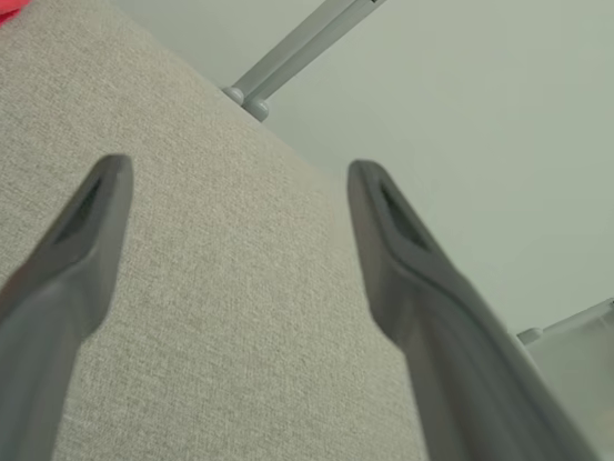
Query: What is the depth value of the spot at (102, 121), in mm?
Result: 286 mm
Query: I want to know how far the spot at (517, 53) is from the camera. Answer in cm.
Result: 80.7 cm
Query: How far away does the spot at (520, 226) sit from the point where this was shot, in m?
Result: 1.090 m
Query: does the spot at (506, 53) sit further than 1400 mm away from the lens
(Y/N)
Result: N
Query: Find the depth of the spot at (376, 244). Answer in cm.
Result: 8.7 cm
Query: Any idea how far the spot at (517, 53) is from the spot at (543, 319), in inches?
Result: 28.4 in
